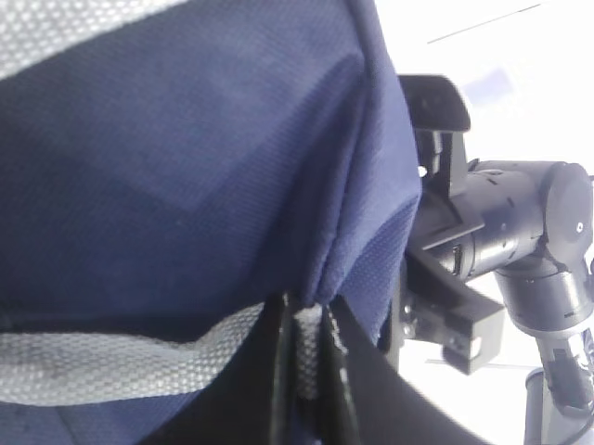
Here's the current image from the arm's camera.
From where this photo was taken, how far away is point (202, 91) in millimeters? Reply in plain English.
Estimated at 104 mm.
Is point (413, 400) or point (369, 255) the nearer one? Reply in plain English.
Looks like point (413, 400).
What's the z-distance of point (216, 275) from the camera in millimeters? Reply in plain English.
Point (216, 275) sits about 129 mm away.
